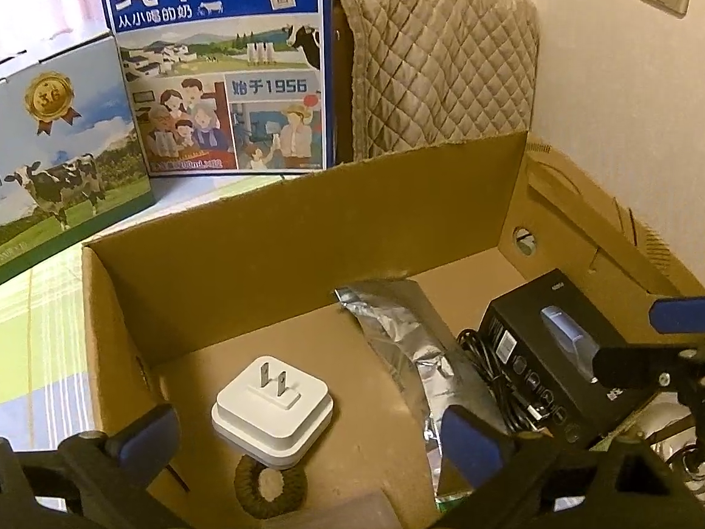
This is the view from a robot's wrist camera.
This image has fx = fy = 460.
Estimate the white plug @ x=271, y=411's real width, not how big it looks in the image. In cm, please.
Approx. 6.4 centimeters.
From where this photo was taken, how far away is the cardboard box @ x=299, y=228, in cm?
Approx. 29.3 centimeters.
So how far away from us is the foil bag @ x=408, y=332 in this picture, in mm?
Approx. 279 millimeters.
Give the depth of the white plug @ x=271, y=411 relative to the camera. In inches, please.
Approx. 10.4 inches.
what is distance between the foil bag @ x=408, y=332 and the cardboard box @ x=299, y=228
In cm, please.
Approx. 9.6 centimeters.
